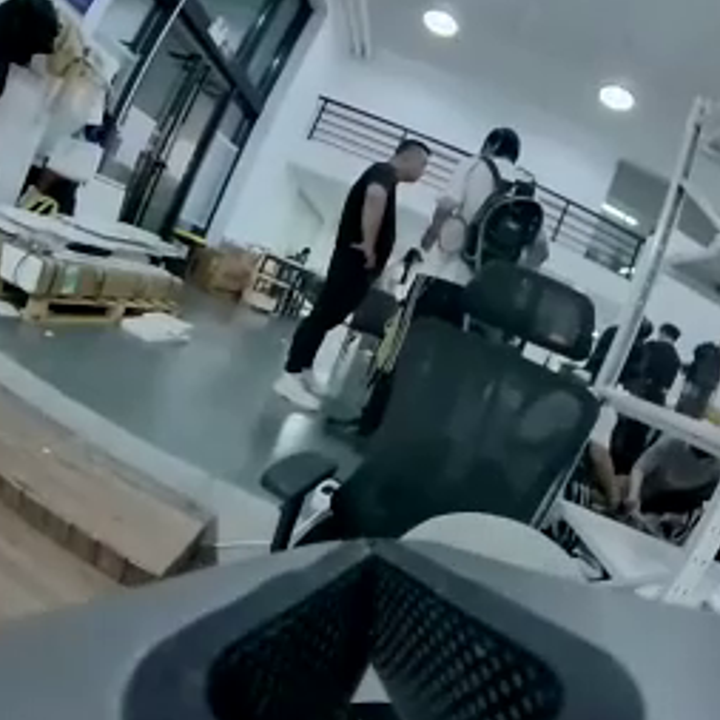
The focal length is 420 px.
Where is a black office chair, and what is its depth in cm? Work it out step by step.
Location: (451, 419)
Edge pixels: (393, 390), (563, 477)
Apparent size = √((563 - 393)² + (477 - 390)²) = 191 px
Physical size ≈ 46.3 cm
Depth = focal length · physical size / apparent size = 420 · 46.3 / 191 = 101.8 cm
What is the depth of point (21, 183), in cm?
222.9
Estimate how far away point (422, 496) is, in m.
0.99
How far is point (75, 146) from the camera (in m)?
2.43
